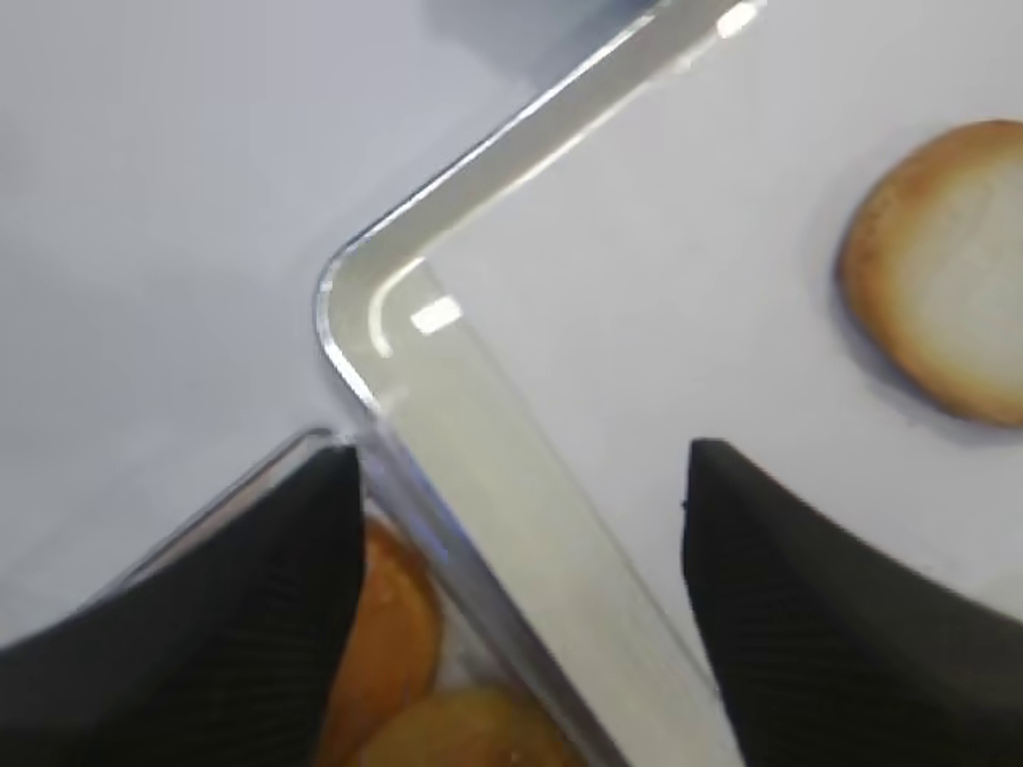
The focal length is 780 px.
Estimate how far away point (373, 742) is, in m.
0.240
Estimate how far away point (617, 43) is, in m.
0.252
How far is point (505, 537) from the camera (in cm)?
27.9
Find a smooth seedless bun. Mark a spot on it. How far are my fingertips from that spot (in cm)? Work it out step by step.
Where the fingertips would meet: pixel (519, 527), depth ≈ 12.1 cm
Smooth seedless bun: pixel (932, 256), depth ≈ 25.5 cm
Ahead = object depth - fingertip depth = 25.5 - 12.1 = 13.4 cm
Right of the fingertips ≈ 13.4 cm
Down from the fingertips ≈ -5.7 cm
Total distance = √(ahead² + right² + down²) = √(13.4² + 13.4² + (-5.7)²) = 19.8 cm
